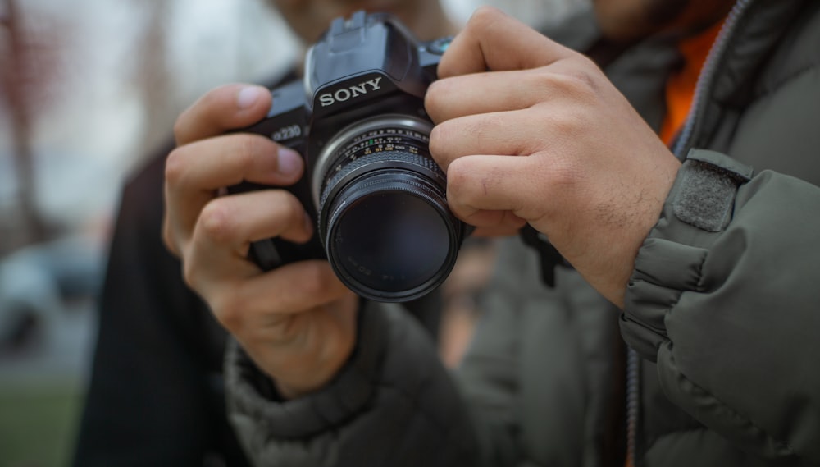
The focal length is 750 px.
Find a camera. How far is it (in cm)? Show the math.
Position in the image: (366, 162)
Opposite edges: (352, 16), (381, 299)
Apparent size = √((381 - 352)² + (299 - 16)²) = 284 px
True size ≈ 12.4 cm
Distance = focal length · true size / apparent size = 750 · 12.4 / 284 = 32.7 cm
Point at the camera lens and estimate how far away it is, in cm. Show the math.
Position in the image: (386, 209)
Opposite edges: (366, 121), (404, 299)
Apparent size = √((404 - 366)² + (299 - 121)²) = 182 px
True size ≈ 7.7 cm
Distance = focal length · true size / apparent size = 750 · 7.7 / 182 = 31.7 cm
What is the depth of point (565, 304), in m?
0.425
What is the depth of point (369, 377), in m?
0.388
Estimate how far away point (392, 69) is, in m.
0.328
